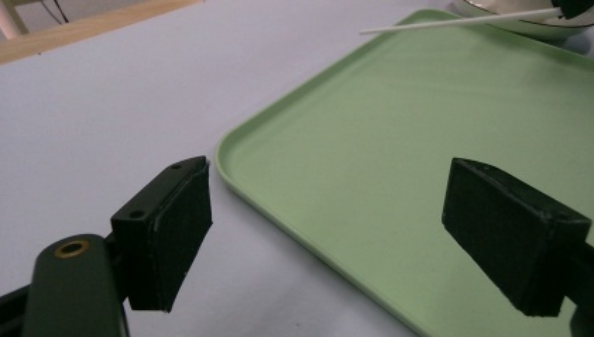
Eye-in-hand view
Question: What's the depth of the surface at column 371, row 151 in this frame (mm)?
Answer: about 232 mm

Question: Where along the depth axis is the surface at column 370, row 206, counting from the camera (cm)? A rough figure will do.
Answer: about 20 cm

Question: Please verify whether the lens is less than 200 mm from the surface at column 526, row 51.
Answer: nope

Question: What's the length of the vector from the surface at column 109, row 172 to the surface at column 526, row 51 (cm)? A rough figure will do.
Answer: about 45 cm

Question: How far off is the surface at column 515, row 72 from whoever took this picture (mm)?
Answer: about 325 mm

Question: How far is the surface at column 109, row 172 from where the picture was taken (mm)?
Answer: about 208 mm

